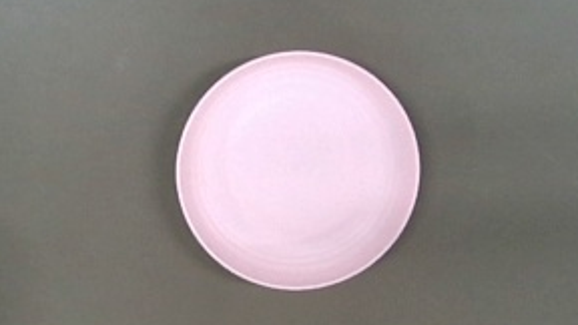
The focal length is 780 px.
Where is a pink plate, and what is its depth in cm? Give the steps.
Location: (300, 147)
Opposite edges: (177, 171), (418, 171)
Apparent size = 418 - 177 = 241 px
Physical size ≈ 20.2 cm
Distance from the camera = focal length * physical size / apparent size = 780 * 20.2 / 241 = 65.4 cm
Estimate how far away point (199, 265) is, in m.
0.68
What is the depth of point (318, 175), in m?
0.67
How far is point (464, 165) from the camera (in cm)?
66.9
